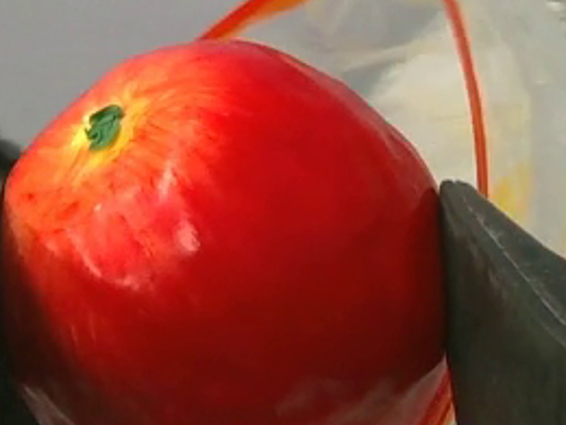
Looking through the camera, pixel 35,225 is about 12 centimetres away.
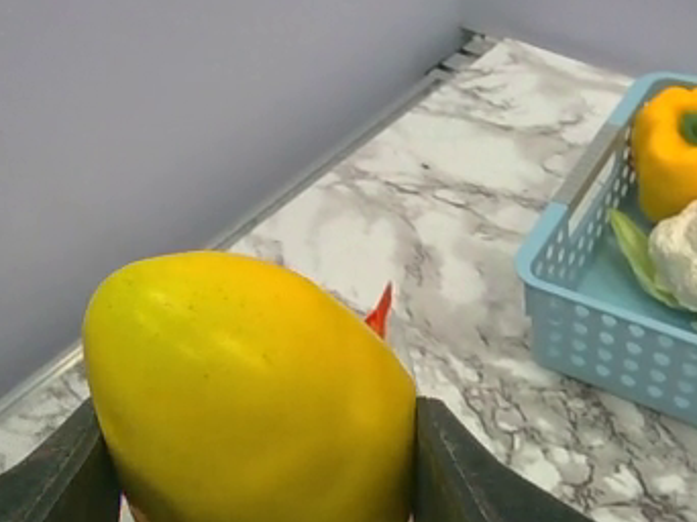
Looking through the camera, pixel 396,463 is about 13 centimetres away.
